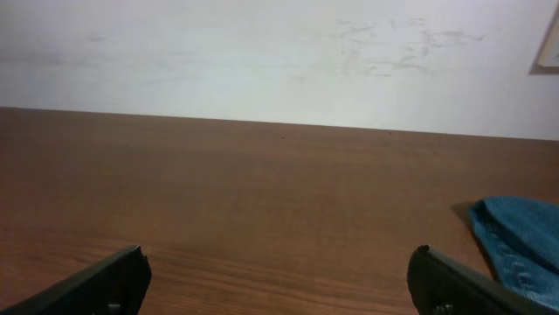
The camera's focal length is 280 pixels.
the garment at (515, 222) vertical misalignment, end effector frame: Down 126 millimetres
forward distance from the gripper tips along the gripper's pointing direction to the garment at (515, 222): 185 millimetres
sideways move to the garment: Right 265 millimetres
